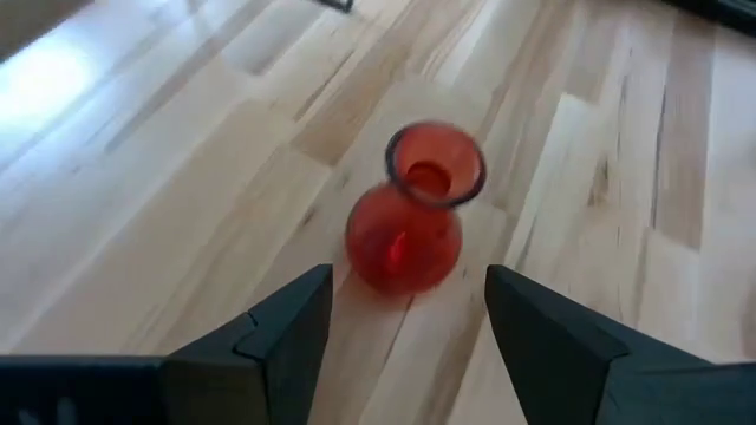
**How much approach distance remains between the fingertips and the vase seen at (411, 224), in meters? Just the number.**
0.075

